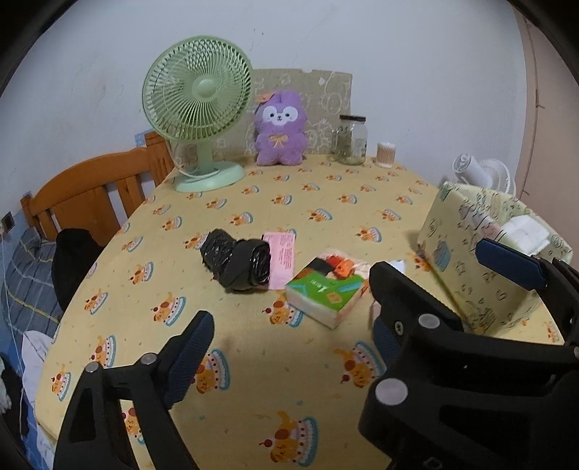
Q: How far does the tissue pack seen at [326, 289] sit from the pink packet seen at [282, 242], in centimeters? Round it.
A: about 10 centimeters
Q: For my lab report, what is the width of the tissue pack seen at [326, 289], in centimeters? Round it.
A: about 6 centimeters
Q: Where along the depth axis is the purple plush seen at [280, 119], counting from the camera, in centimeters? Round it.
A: about 49 centimeters
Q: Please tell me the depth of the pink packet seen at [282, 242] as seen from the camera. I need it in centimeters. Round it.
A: about 27 centimeters
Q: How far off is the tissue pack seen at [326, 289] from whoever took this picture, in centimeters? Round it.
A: about 19 centimeters
